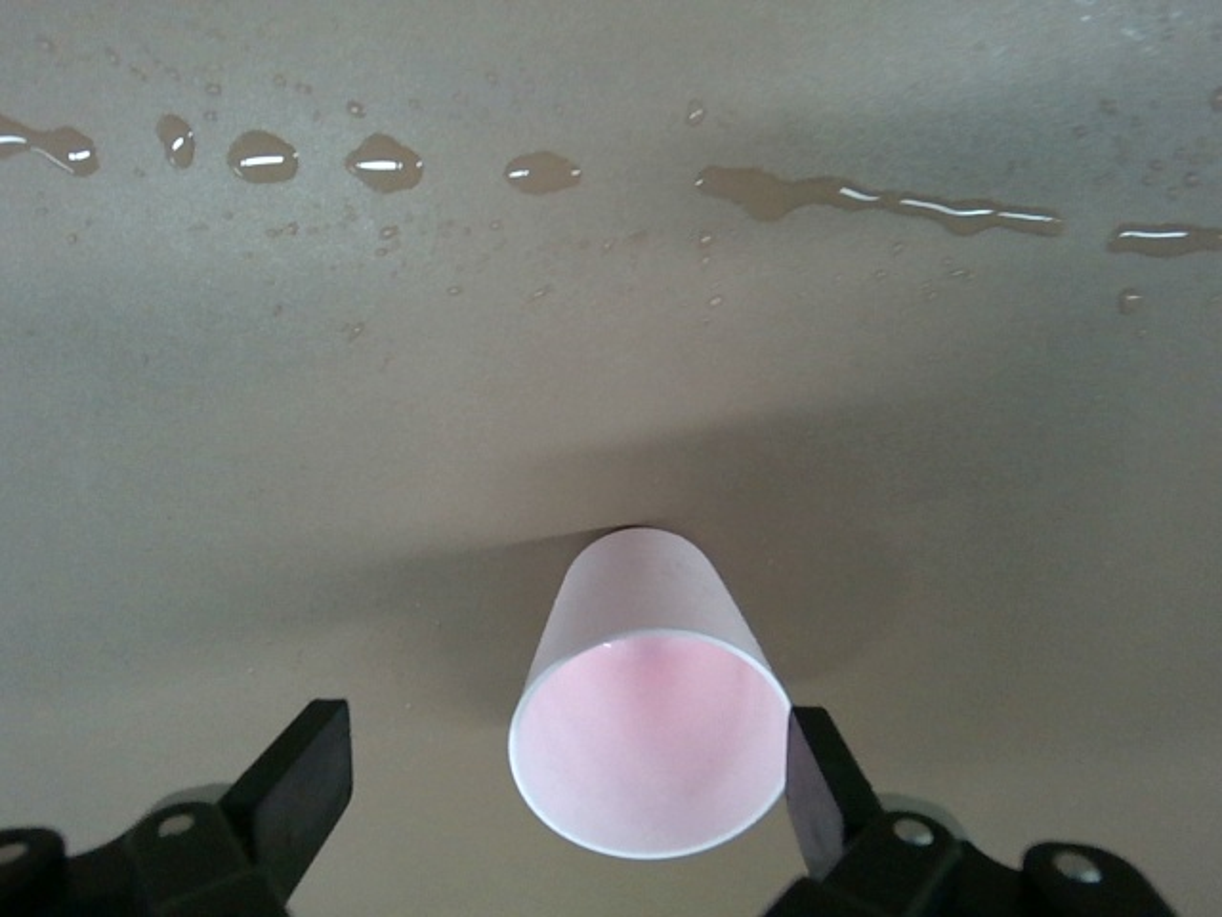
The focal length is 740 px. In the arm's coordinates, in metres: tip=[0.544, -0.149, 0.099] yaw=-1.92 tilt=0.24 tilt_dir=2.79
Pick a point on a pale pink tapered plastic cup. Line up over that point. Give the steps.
Pale pink tapered plastic cup: pixel (690, 763)
Spot straight below the gripper: (580, 629)
Gap right in the image ~ 0.032 m
Gap up in the image ~ -0.053 m
Image right, in the arm's axes = (cos(yaw), sin(yaw)) = (cos(-1.92), sin(-1.92)) = (-0.342, -0.940)
Image up, in the arm's axes = (-sin(yaw), cos(yaw)) = (0.940, -0.342)
Move = gap right * image right + gap up * image up = 0.032 * (-0.342, -0.940) + (-0.053) * (0.940, -0.342) = (-0.061, -0.012) m
New position = tip + move = (0.544, -0.149) + (-0.061, -0.012) = (0.483, -0.161) m
Length of the move = sqrt((-0.061)**2 + (-0.012)**2) = 0.062 m
Lined up before the move (within 0.02 m)? 0.062 >= 0.02, so no
